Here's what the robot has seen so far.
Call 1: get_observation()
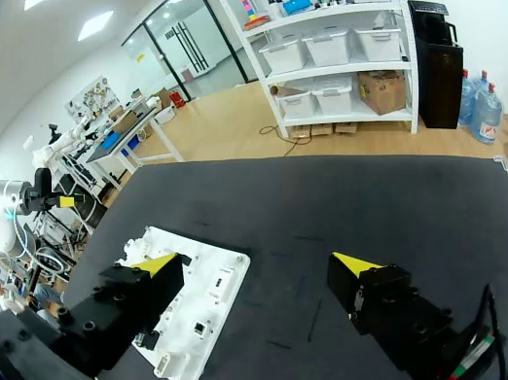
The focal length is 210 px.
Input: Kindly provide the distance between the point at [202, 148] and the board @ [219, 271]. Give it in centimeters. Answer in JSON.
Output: {"value_cm": 204.1}
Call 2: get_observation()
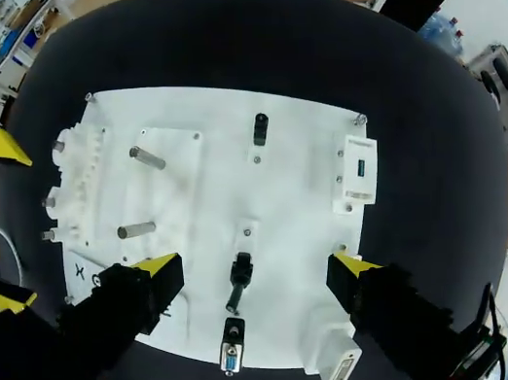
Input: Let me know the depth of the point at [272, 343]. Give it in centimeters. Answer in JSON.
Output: {"value_cm": 14.3}
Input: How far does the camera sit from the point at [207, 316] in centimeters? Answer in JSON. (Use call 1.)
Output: {"value_cm": 26.1}
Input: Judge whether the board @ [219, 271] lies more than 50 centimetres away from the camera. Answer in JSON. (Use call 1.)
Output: {"value": false}
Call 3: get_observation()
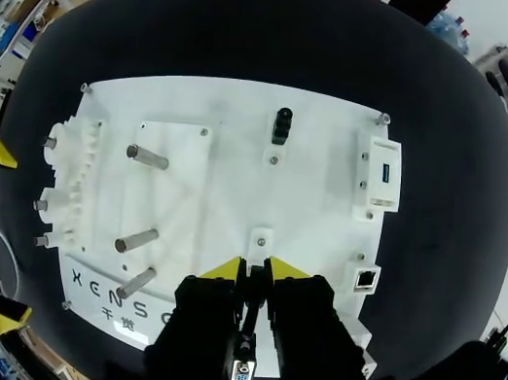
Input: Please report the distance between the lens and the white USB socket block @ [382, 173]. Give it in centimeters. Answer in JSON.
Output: {"value_cm": 11.6}
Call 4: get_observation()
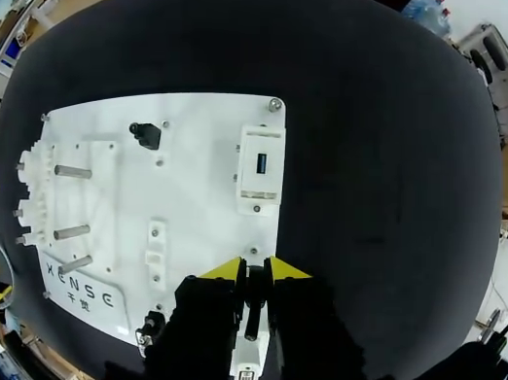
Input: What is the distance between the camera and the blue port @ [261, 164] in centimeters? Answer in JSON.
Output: {"value_cm": 12.9}
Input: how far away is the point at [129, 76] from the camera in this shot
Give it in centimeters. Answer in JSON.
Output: {"value_cm": 15.6}
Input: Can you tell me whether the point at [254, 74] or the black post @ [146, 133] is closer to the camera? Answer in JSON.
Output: {"value": "black post @ [146, 133]"}
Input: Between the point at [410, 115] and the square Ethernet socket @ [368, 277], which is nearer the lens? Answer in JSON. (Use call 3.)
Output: {"value": "square Ethernet socket @ [368, 277]"}
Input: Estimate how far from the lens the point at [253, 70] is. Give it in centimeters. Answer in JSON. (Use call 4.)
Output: {"value_cm": 15.7}
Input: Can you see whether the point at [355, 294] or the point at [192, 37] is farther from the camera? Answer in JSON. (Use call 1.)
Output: {"value": "point at [192, 37]"}
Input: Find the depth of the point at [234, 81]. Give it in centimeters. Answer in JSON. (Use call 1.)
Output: {"value_cm": 303.7}
